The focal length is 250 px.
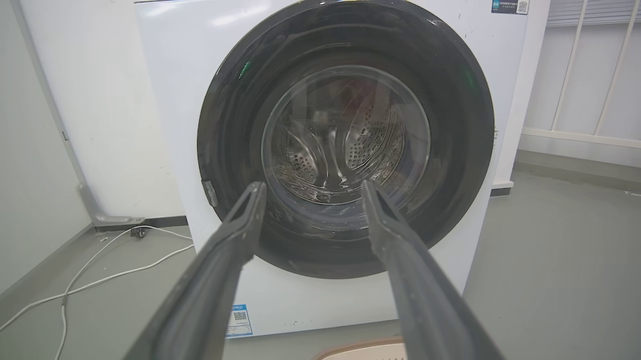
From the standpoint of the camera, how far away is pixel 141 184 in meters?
1.043

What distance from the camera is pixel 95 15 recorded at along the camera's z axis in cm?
78.5

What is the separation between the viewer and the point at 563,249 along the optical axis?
85.6 centimetres

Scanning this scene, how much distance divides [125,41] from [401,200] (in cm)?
104.4

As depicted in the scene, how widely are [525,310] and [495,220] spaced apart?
47.4 cm

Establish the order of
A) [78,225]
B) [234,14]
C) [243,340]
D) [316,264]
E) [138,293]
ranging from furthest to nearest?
[78,225], [138,293], [243,340], [316,264], [234,14]

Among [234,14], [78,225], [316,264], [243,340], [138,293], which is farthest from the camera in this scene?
[78,225]

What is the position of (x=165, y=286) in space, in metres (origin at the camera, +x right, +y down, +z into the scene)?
(-0.507, 0.378, 0.796)

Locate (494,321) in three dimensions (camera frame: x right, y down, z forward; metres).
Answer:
(0.473, 0.402, 0.639)

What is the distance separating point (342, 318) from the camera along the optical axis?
0.610m

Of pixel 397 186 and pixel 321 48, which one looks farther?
pixel 397 186

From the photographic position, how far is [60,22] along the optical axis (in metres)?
0.780

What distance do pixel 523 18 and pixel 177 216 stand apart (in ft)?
4.306

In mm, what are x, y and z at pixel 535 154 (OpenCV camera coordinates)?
(1417, -122, 1554)

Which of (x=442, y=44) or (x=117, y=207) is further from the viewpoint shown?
(x=117, y=207)

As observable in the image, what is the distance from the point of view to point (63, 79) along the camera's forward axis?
858mm

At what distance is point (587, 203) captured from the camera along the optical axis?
1.117 meters

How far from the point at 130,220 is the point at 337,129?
109.7 cm

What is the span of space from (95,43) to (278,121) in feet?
2.924

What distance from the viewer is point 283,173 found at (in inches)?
19.08

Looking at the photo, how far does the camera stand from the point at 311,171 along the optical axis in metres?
0.501

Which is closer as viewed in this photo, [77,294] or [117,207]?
[77,294]

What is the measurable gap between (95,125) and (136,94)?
224 mm
